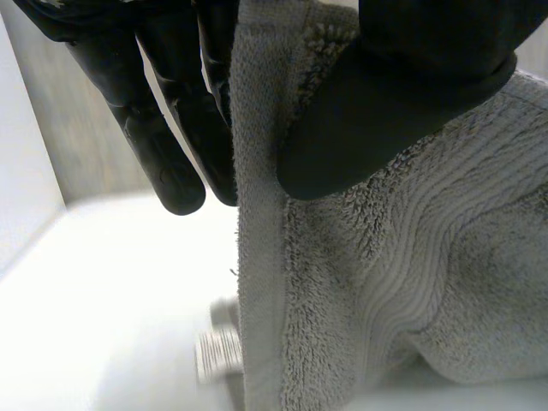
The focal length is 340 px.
Of the spot at (235, 318) and the spot at (168, 219), nearest the camera position is the spot at (235, 318).
Depth-wise, of the spot at (217, 266) and the spot at (211, 324), the nearer is the spot at (211, 324).
Along the camera's viewing axis, the spot at (30, 173) is 57.4 cm out.
Seen from the camera, the spot at (121, 384) lies at a depth of 28.8 cm.
Between the spot at (121, 384) and the spot at (235, 318), the distance is 11.9 cm.
The spot at (92, 347) sits 33.0 cm from the camera.
